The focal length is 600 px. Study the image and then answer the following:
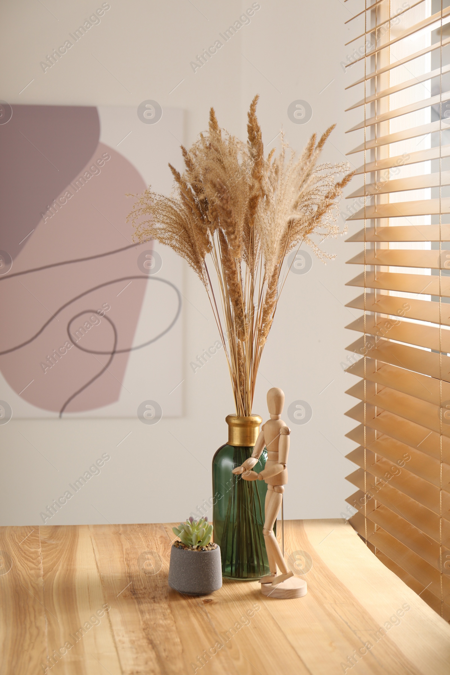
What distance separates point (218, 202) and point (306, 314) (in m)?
1.36

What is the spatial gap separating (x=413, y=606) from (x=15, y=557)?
2.54ft

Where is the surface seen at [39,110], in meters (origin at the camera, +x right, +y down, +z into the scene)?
(-0.69, -0.84, 2.22)

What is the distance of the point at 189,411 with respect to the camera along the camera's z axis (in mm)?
2357

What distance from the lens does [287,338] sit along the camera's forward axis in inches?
94.3

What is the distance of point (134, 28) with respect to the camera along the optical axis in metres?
2.26

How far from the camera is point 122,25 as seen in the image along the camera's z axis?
88.7 inches

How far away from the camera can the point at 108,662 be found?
0.86m

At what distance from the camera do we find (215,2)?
228 cm

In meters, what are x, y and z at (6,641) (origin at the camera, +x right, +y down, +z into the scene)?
(-0.33, 0.46, 0.91)

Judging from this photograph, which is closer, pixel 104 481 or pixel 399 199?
pixel 399 199

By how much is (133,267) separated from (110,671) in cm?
164

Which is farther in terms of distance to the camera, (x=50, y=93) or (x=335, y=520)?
(x=50, y=93)

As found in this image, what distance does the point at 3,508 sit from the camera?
2311 mm

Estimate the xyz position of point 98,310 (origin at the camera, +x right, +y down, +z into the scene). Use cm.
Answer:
(-48, -10, 229)

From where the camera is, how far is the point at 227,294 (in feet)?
3.94

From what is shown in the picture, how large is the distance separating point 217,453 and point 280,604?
30 cm

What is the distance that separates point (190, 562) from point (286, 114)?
1.84 m

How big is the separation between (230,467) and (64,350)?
1287 millimetres

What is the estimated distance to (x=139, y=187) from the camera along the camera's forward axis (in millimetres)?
2270

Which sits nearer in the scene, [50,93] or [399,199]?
[399,199]
